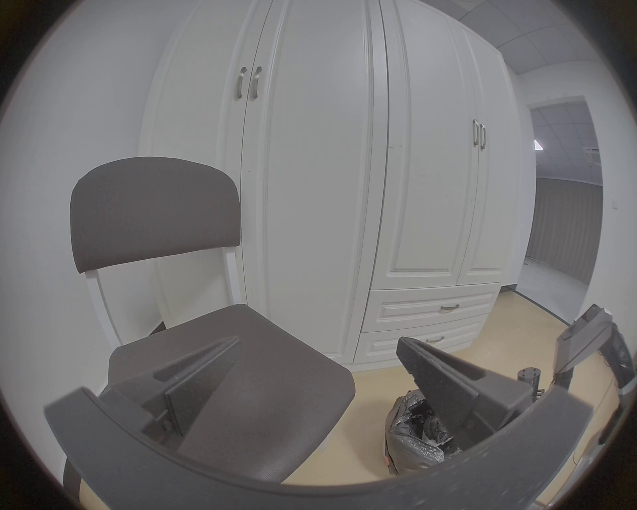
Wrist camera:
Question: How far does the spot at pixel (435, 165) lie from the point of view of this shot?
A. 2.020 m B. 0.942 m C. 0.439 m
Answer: C. 0.439 m

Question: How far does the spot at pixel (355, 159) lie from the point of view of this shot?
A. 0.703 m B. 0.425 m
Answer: B. 0.425 m

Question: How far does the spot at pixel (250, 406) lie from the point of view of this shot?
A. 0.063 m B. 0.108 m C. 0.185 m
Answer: C. 0.185 m

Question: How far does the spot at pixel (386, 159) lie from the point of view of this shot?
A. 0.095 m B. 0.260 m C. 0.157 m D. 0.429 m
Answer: D. 0.429 m

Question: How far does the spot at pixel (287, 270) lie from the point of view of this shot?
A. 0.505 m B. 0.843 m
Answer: A. 0.505 m

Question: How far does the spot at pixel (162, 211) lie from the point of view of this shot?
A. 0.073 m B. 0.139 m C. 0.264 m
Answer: C. 0.264 m

